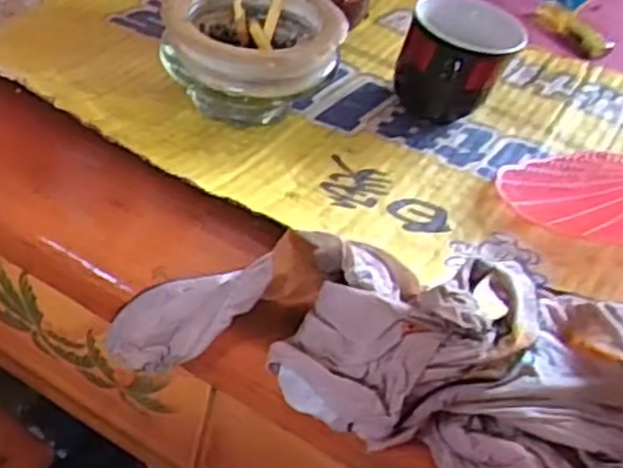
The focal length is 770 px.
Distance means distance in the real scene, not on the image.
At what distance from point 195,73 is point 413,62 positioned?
0.150 metres

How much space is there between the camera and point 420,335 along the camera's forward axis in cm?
31.7

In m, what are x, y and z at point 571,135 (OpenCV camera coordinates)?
(0.169, -0.065, 0.587)

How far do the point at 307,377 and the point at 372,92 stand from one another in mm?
298

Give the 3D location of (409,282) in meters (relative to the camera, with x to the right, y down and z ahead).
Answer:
(0.040, 0.022, 0.357)

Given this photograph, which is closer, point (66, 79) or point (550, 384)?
point (550, 384)

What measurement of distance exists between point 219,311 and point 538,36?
0.459m

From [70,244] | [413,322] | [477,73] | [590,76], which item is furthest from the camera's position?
[590,76]

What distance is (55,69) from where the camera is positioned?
19.81 inches

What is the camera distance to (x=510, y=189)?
0.516 metres

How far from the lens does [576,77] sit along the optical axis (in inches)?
25.46

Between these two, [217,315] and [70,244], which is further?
[70,244]

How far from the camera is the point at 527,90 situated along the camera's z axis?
0.625 m

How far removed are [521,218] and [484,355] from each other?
0.650ft

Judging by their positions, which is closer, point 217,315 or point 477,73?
point 217,315

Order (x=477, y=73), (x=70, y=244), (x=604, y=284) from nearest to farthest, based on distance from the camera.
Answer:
(x=70, y=244), (x=604, y=284), (x=477, y=73)

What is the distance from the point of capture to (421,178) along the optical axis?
507 millimetres

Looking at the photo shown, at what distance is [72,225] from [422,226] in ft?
0.653

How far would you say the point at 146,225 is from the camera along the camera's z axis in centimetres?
40.5

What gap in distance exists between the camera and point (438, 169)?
0.518 meters

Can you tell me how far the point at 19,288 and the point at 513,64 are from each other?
41.3 cm

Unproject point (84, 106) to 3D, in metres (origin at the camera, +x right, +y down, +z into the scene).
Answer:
(-0.141, -0.080, 0.466)

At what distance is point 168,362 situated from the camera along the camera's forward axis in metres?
0.344
